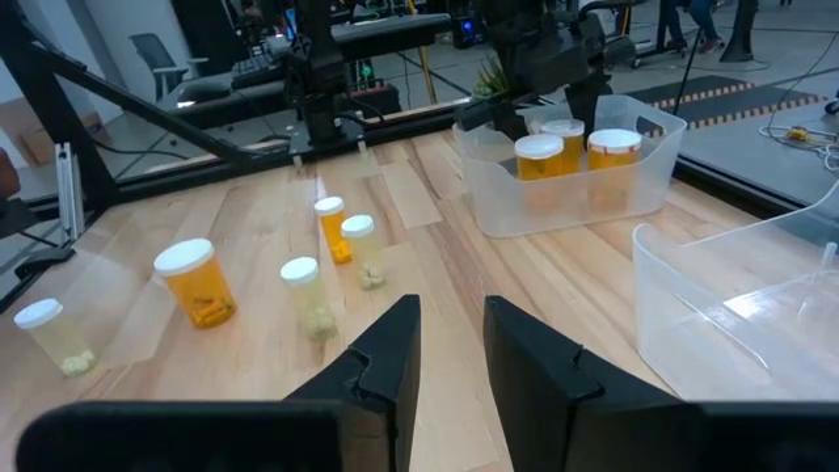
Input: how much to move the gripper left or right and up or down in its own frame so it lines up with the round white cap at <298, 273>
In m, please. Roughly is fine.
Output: Left: 0.09 m and down: 0.07 m
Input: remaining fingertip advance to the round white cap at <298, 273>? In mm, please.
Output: Approximately 167 mm
